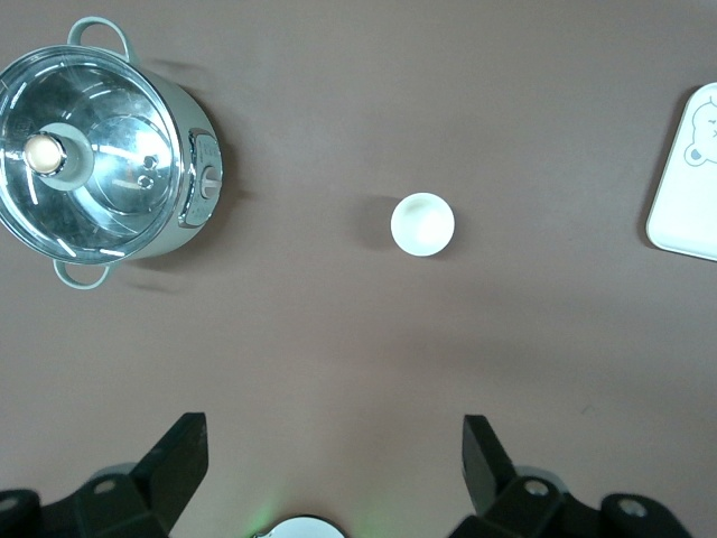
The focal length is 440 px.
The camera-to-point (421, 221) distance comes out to 55.5 cm.
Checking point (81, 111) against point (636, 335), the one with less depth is point (81, 111).
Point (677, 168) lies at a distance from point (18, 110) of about 82.9 cm.
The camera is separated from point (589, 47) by 56.8 cm.
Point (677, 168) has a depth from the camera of 58.4 cm.
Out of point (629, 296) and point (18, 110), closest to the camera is point (18, 110).
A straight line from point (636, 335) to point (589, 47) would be 40.5 cm long.
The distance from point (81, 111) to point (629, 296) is 77.6 cm.
